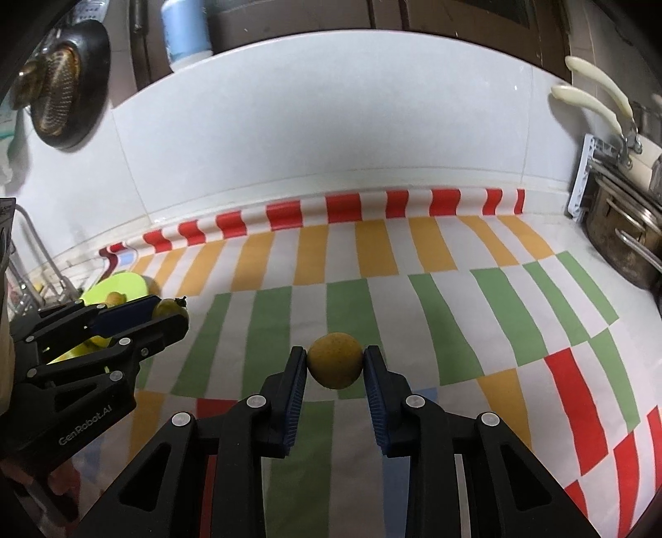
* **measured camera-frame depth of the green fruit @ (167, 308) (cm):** 14
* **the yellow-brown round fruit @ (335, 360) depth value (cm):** 11
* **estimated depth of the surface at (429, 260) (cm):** 25
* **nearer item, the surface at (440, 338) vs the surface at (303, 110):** surface at (440, 338)
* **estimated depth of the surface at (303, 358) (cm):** 11
